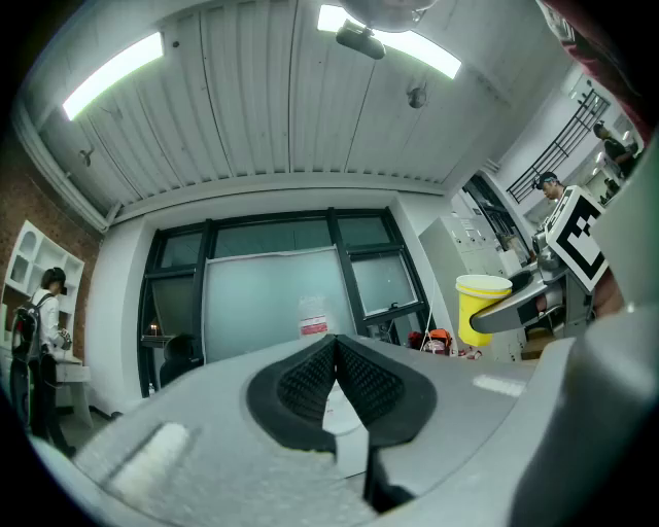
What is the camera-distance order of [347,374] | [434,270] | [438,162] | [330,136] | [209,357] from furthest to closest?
[438,162]
[434,270]
[330,136]
[209,357]
[347,374]

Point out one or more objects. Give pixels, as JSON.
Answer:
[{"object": "cup", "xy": [482, 304]}]

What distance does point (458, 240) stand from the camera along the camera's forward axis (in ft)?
4.352

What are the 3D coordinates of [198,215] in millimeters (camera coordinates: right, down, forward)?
(-1712, -573, 1599)

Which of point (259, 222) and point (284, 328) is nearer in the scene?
point (284, 328)

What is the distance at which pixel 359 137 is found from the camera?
151.1 centimetres

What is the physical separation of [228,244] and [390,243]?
215.0cm

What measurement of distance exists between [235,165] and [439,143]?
2.682 meters

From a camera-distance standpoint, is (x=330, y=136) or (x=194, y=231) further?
(x=194, y=231)

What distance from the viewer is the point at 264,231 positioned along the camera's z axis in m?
1.964

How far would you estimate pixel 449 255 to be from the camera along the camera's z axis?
54.26 inches

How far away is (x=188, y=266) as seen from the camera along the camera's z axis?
1.423 m

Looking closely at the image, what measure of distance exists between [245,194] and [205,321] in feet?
4.935

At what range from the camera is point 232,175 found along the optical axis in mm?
1575

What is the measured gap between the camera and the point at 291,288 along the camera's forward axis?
64.41 inches

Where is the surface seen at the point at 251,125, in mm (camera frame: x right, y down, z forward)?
(-777, -1319, 1130)

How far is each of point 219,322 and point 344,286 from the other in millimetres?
1404

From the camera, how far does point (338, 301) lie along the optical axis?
5.488 ft
